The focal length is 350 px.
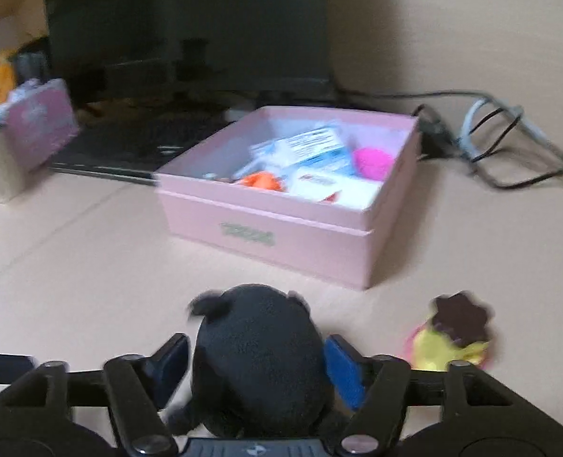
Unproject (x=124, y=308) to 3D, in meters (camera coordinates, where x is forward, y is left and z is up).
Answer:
(0.260, 0.128, -0.064)

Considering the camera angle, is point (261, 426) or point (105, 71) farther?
point (105, 71)

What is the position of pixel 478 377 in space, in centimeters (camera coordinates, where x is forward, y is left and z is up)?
(7.8, -5.4, -3.9)

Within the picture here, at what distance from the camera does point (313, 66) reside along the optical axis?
1.187 ft

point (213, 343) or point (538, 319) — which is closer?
point (213, 343)

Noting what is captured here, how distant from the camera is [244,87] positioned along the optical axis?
0.430 metres

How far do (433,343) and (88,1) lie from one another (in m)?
0.738

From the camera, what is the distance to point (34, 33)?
942 millimetres

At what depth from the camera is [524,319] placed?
203mm

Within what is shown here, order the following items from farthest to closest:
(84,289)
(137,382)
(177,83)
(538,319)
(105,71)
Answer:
(105,71) → (177,83) → (84,289) → (538,319) → (137,382)

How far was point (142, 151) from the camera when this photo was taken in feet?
1.505

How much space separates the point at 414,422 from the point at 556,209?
30.3cm

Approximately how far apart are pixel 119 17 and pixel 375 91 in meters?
0.434

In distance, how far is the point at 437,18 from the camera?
1.145ft

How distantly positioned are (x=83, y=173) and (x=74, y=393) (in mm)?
521

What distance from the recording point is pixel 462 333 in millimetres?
160

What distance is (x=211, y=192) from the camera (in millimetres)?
278

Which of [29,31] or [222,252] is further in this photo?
[29,31]

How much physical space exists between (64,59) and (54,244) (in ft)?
1.729

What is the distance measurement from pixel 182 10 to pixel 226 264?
369mm

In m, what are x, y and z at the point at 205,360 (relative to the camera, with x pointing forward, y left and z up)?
(0.123, 0.028, -0.050)

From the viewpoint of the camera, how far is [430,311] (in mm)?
224

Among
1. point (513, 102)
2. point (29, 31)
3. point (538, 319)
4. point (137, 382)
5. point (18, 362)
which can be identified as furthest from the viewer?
point (29, 31)
